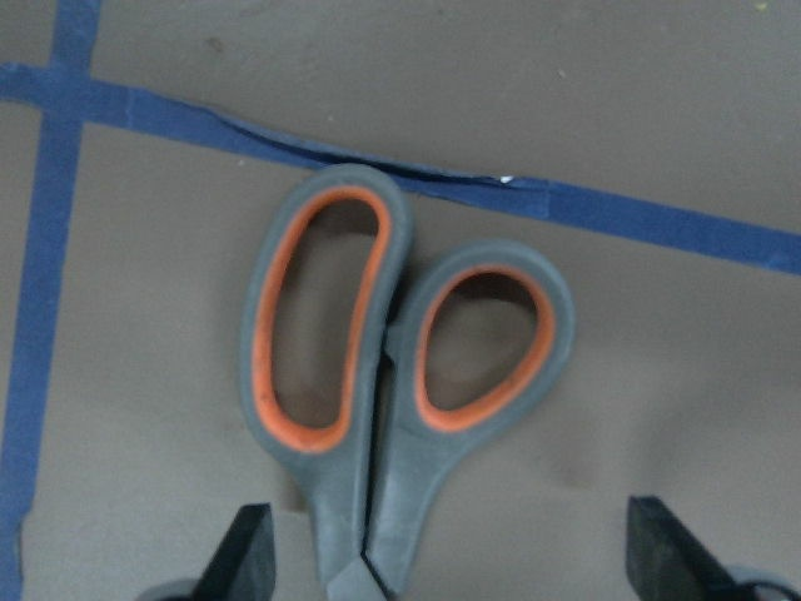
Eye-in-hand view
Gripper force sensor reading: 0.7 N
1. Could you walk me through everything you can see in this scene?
A pair of scissors with grey and orange handles lies on a plain greyish-brown surface, with its blades running off the bottom of the view. Strips of blue tape cross near the top left, one running across the surface and the other down the left side. Dark gripper fingers poke in at the bottom left and bottom right.
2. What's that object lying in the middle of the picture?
A pair of scissors
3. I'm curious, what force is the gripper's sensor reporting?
0.7 N
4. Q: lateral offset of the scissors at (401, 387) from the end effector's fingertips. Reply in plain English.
1.2 cm left, roughly.
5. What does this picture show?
It shows a pair of grey and orange-handled scissors lying on a greyish-brown surface marked with blue tape, with dark gripper fingers at the lower edges.
